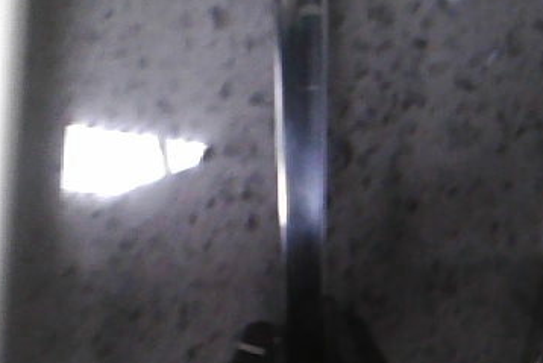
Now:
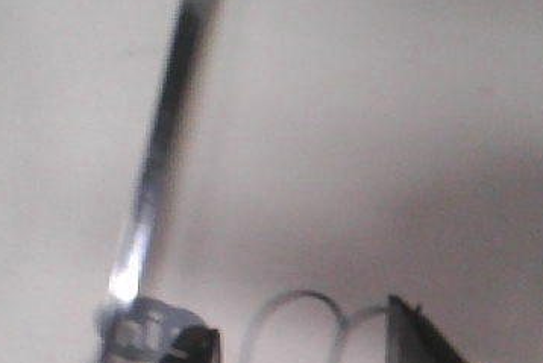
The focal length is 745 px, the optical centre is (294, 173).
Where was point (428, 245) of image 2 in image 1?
out of view
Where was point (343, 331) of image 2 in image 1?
out of view
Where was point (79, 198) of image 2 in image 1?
out of view
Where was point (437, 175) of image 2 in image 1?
out of view
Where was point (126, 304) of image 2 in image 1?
out of view
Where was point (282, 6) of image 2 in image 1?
out of view
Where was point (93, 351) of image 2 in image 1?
out of view
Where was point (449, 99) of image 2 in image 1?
out of view
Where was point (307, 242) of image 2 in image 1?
out of view
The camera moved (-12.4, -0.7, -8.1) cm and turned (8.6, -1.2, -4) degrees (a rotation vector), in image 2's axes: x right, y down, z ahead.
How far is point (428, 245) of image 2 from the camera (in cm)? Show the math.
Same point in image 1: out of view, so can't triangulate
Estimated depth ≈ 20.1 cm
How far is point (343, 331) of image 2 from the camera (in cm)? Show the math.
Same point in image 1: out of view, so can't triangulate
Estimated depth ≈ 20.3 cm
